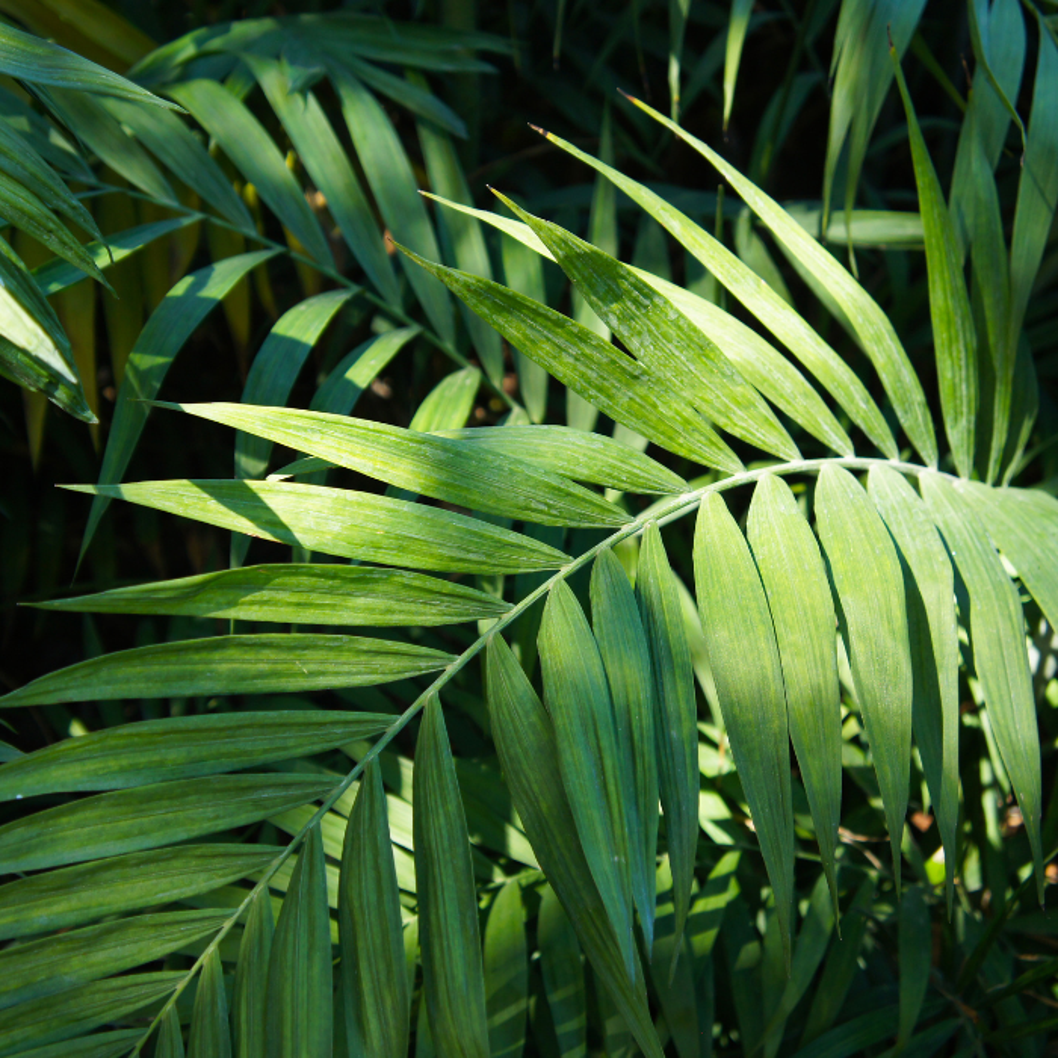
Between the spot at pixel (963,544) and the narrow pointed leaflet at (748,688), the nearer to the camera turns out to be the narrow pointed leaflet at (748,688).
The distance between the camera and the sunlit leaf blade at (346,525) comes out to 21.1 inches.
From the viewpoint of this photo, the spot at pixel (3,904) is 19.9 inches away.
